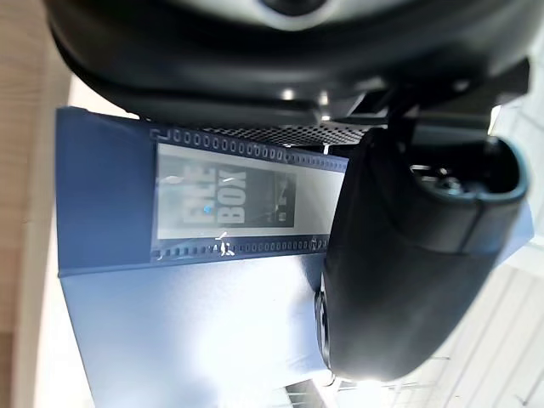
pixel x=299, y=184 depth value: 8.4 centimetres.
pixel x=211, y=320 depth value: 7.9 centimetres.
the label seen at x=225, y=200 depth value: 7.3 centimetres.
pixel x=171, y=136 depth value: 6.4 centimetres.
